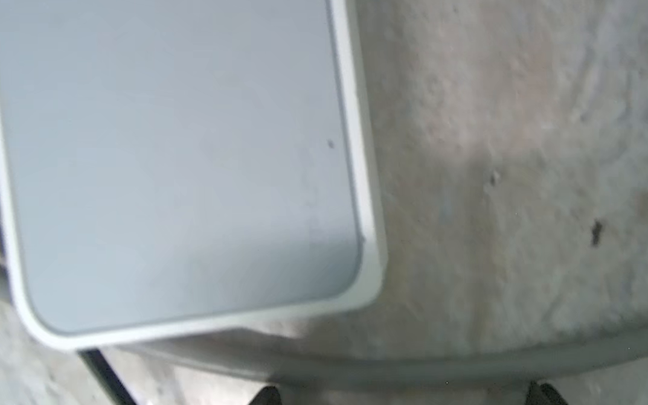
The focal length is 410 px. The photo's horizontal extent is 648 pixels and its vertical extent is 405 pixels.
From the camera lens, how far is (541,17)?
0.279 ft

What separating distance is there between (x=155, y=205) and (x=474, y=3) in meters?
0.08

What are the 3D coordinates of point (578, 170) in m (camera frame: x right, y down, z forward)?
(0.059, -0.007, 0.085)

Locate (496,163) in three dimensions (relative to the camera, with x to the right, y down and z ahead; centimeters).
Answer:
(4.1, -0.8, 8.9)

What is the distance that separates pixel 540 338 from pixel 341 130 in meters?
0.07

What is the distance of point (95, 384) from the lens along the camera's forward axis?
114 millimetres

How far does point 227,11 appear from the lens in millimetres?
78

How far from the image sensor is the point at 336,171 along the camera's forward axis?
0.248 feet

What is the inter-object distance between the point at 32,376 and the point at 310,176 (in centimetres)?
9.0

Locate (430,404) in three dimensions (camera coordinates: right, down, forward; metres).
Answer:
(0.026, 0.045, 0.097)

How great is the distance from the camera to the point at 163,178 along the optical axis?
8.3 centimetres

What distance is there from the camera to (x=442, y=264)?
0.09 metres

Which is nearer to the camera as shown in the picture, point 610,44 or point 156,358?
point 610,44

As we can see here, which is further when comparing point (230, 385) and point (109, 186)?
point (230, 385)

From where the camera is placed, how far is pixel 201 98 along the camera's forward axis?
8.0 centimetres

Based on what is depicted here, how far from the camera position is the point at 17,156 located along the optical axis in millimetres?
89

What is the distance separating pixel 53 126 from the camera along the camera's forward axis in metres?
0.09

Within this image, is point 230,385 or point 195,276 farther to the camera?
point 230,385

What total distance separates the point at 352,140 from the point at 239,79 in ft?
0.08

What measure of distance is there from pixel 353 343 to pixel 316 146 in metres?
0.05

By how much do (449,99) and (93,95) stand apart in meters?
0.07
